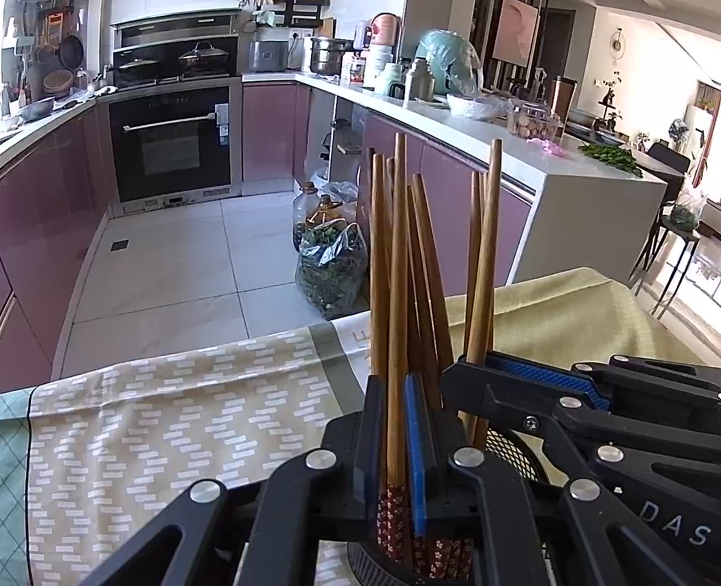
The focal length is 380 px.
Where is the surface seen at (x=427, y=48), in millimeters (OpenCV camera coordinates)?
(271, -1065, 1372)

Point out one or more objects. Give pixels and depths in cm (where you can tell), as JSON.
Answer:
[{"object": "upright chopstick", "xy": [397, 285], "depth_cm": 13.5}, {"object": "black mesh holder", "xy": [390, 582]}]

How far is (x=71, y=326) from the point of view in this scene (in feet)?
4.097

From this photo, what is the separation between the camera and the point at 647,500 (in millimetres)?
63

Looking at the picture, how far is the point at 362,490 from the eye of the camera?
0.235 feet

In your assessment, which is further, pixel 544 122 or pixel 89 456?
pixel 544 122

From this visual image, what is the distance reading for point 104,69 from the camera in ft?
5.591

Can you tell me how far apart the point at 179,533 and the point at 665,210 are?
268.2 centimetres

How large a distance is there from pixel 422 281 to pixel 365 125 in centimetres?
126.4

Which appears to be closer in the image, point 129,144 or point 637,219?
point 637,219

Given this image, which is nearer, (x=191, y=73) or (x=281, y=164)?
(x=191, y=73)

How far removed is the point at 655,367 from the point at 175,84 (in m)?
2.337

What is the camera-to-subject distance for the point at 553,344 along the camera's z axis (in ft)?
1.180

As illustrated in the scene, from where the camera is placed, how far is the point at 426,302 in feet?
0.508

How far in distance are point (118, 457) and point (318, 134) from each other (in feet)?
6.128

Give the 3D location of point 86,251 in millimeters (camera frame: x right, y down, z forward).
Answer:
(-1416, -203, 1547)

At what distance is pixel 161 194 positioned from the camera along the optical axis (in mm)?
2079

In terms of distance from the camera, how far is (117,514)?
0.187 metres
